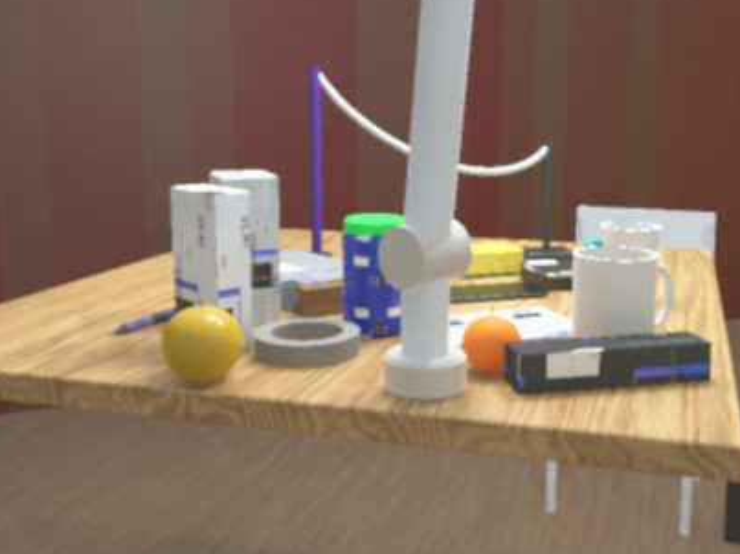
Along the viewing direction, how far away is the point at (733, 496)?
2.387m
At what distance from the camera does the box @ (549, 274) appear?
1.220m
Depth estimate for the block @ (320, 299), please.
1.101m
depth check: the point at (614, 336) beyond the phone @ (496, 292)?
no
